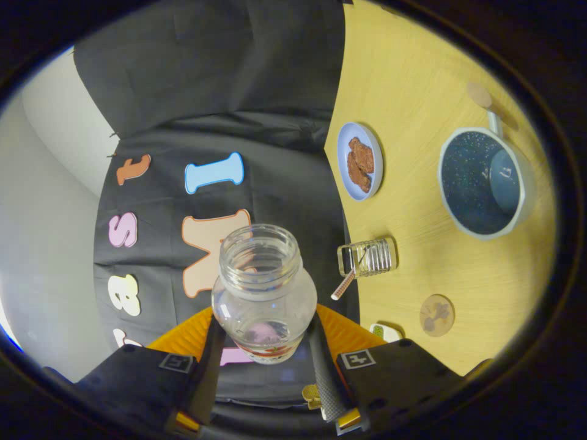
[INFO] Euclidean the spot at (x=103, y=229)–the plate at (x=359, y=161): 123.3 centimetres.
[INFO] the plate at (x=359, y=161) depth estimate: 42.2 centimetres.
[INFO] depth to the spot at (x=354, y=291): 65.8 centimetres.
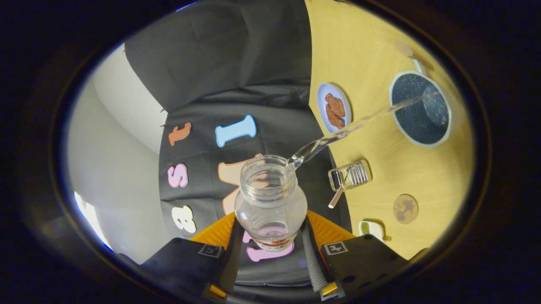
[INFO] Euclidean the spot at (x=348, y=243)–the bottle at (x=270, y=202): 6.5 centimetres.
[INFO] the bottle at (x=270, y=202) depth estimate: 9.2 centimetres.
[INFO] depth to the spot at (x=326, y=132): 58.9 centimetres.
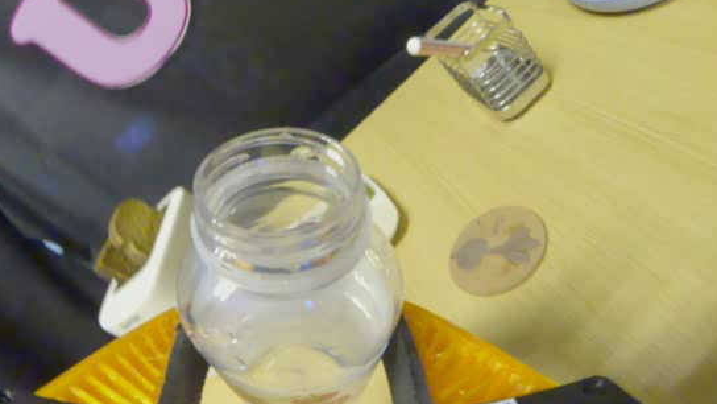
[INFO] Euclidean the spot at (x=315, y=258)–the round brown coaster at (x=498, y=250): 25.7 centimetres.
[INFO] the spot at (x=508, y=48) depth estimate: 35.7 centimetres.
[INFO] depth to the round brown coaster at (x=498, y=250): 32.0 centimetres.
